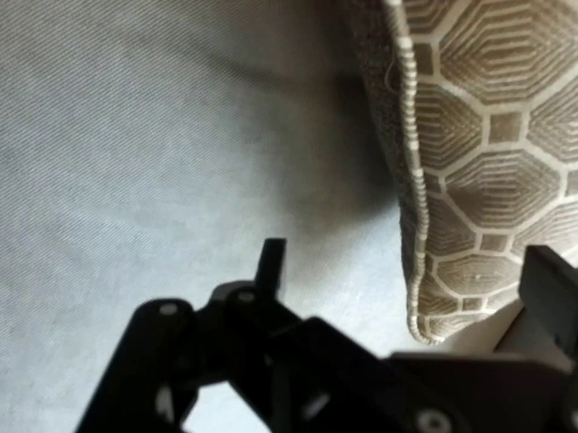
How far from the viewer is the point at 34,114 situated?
0.21 meters

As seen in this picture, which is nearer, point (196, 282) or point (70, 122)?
point (70, 122)

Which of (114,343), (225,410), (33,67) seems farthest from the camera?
(225,410)

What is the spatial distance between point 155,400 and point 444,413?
0.05 meters

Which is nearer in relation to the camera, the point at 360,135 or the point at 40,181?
the point at 40,181

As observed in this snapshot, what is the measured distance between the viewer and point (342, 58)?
0.26 m

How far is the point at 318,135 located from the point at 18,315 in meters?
0.20

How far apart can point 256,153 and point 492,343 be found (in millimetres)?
419

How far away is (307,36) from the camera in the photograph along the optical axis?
9.69 inches

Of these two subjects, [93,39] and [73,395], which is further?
[73,395]

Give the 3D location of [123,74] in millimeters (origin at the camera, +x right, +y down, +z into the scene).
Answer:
(-79, -68, 216)

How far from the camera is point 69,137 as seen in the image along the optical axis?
21.9cm

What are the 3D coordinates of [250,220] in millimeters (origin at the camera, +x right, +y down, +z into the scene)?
(-24, 3, 285)

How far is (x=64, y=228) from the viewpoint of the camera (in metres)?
0.24

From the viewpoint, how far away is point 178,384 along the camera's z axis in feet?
0.37

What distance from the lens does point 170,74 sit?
0.735 feet

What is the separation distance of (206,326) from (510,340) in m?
0.53

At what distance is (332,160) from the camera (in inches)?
11.55

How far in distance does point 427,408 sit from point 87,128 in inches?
8.09

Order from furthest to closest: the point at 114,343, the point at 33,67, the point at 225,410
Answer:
1. the point at 225,410
2. the point at 114,343
3. the point at 33,67

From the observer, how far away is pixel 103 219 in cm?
24.2

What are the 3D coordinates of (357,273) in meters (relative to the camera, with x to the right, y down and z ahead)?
(0.056, 0.046, 0.355)

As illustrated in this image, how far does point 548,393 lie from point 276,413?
2.25 inches
